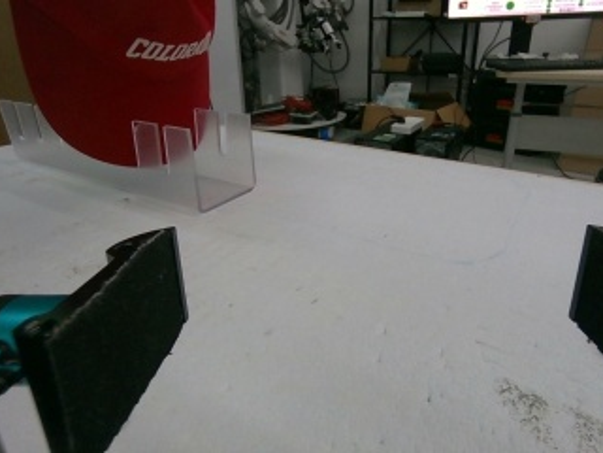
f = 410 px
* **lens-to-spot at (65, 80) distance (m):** 0.330
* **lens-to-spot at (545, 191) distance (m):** 0.341
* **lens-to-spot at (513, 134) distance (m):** 1.652
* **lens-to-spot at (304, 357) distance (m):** 0.183
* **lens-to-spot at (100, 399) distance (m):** 0.065
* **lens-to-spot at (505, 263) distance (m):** 0.243
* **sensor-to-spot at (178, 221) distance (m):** 0.319
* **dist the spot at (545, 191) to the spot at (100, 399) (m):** 0.373
